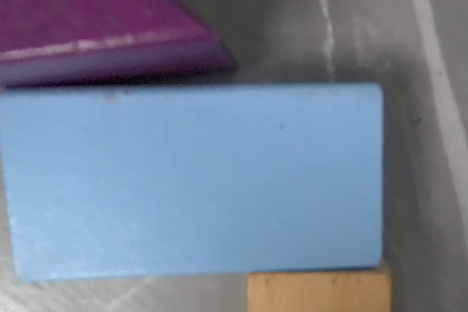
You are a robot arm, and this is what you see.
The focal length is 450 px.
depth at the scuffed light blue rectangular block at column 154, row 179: 7cm
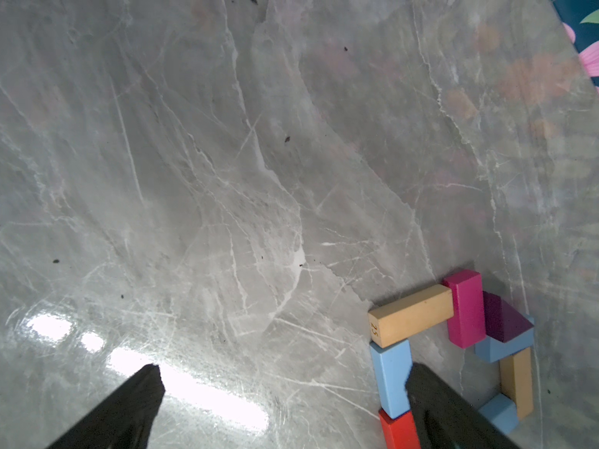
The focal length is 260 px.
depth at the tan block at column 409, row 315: 21cm
